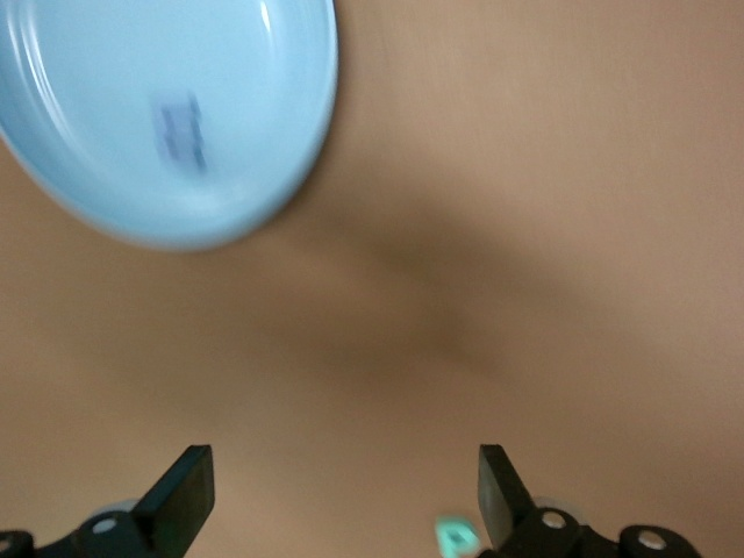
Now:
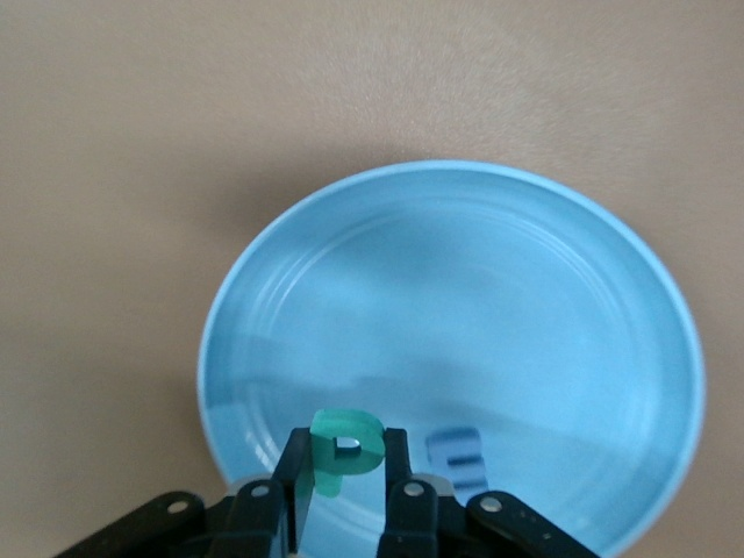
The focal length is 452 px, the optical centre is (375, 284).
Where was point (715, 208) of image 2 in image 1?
out of view
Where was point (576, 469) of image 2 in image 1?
[264, 156]
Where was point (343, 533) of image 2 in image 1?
[79, 181]
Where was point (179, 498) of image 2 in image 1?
on the gripper
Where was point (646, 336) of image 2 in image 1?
[314, 27]
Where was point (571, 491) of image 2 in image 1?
[258, 176]
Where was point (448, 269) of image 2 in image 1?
out of view
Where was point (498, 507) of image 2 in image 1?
on the gripper
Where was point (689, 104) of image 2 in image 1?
out of view
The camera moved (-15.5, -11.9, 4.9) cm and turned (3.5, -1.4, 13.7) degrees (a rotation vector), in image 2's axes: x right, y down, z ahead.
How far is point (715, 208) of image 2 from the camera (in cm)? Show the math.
Match in image 1: out of view, so can't triangulate
Depth ≈ 17.1 cm
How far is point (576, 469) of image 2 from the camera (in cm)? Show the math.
Match in image 1: (264, 156)
Lens distortion: small
Corrected for the turn = (264, 156) rotated by (-3.5, 1.4, -13.7) degrees = (254, 214)
Shift in x = 254 − 576 = -322 px
Pixels from centre = 254 − 375 = -121 px
Depth = (focal length × move right − pixels from centre × move ahead) ÷ shift = (452 × (-15.5) − (-121) × 4.9) ÷ (-322) = (-7006 − (-592.9)) ÷ (-322) = -6413.1 ÷ (-322) = 19.9 cm
